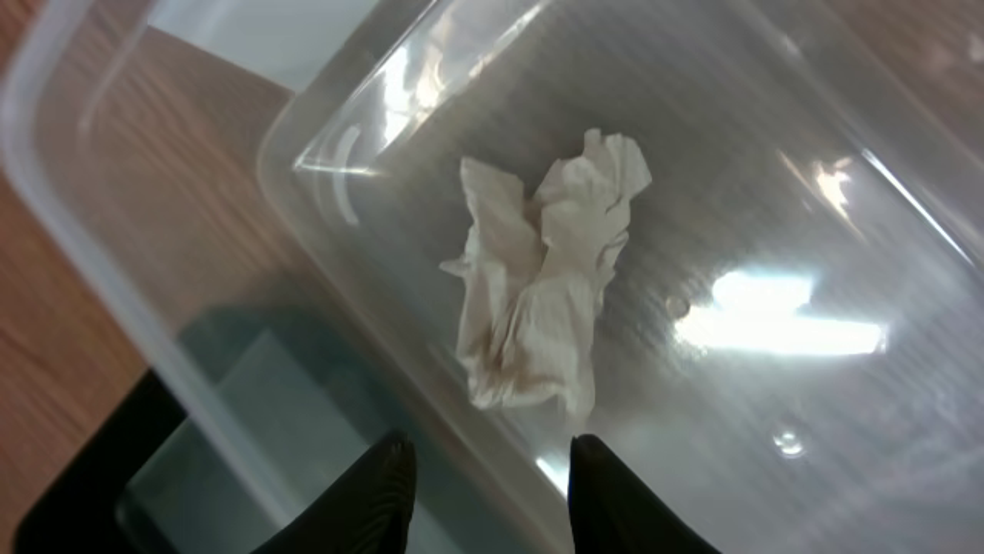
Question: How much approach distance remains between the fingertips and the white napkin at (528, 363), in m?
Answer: 0.042 m

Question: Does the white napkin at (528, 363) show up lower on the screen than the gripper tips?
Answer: no

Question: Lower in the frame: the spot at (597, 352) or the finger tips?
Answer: the finger tips

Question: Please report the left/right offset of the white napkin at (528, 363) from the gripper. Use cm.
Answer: 1.0 cm to the right

